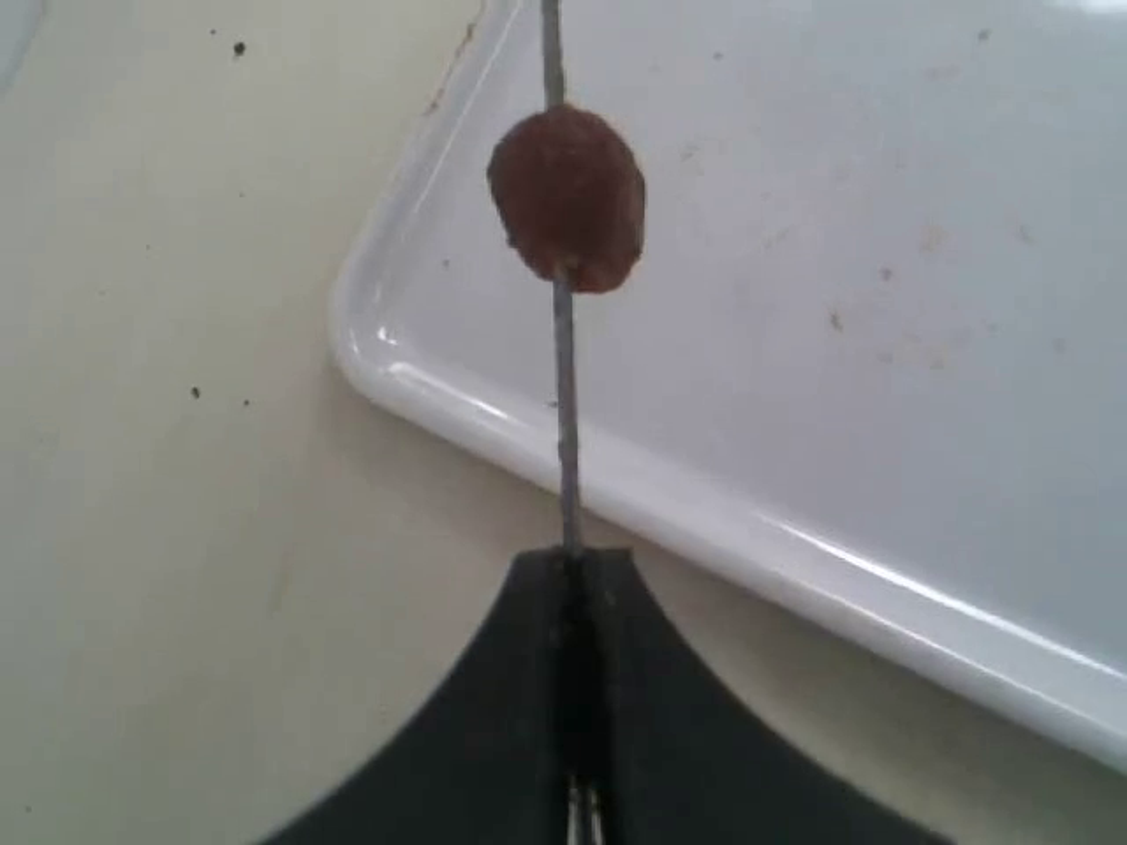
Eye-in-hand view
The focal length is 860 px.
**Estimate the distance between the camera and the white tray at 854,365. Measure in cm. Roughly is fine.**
20 cm.

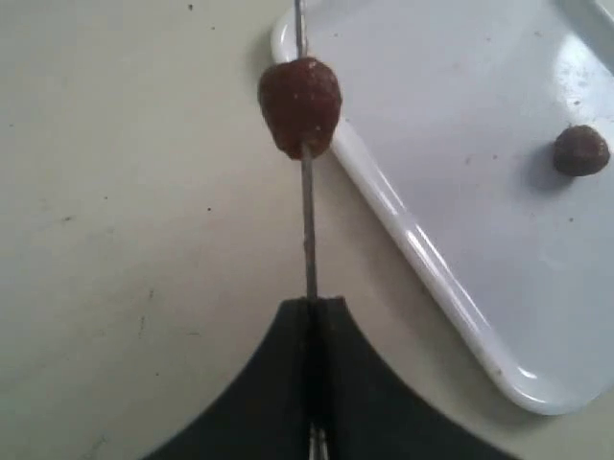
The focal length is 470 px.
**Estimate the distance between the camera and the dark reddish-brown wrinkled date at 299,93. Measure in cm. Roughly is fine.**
11 cm.

